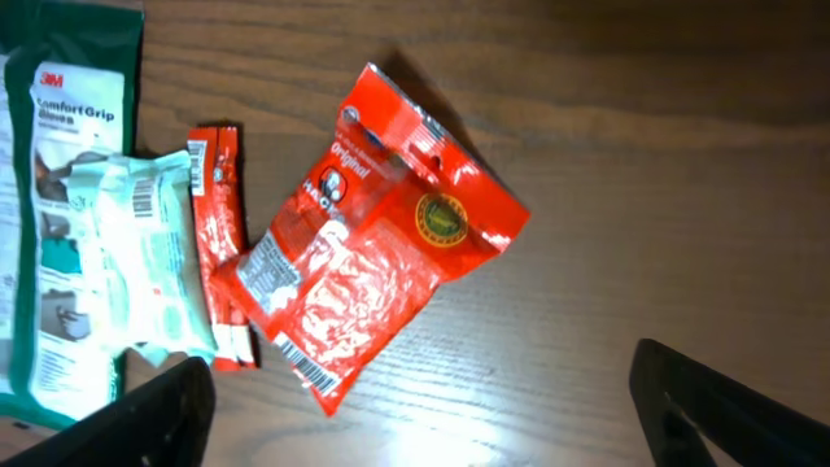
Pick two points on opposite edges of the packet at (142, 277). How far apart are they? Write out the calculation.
Physical span ~ 13.2 cm
Opposite edges: (126, 157), (154, 363)
Span in pixels = sqrt((154 - 126)**2 + (363 - 157)**2) = 208 px
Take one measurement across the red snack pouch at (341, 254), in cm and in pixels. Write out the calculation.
Physical span ~ 14.5 cm
Opposite edges: (265, 334), (453, 140)
Span in pixels = sqrt((453 - 265)**2 + (334 - 140)**2) = 270 px
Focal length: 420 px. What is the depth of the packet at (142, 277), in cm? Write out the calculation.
Distance from the camera = focal length * physical span / span in pixels = 420 * 13.2 / 208 = 26.7 cm
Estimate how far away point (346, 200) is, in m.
0.210
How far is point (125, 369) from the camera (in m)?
0.296
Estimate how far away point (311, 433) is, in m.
0.273
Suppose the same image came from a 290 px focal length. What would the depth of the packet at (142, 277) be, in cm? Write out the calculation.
Distance from the camera = focal length * physical span / span in pixels = 290 * 13.2 / 208 = 18.4 cm
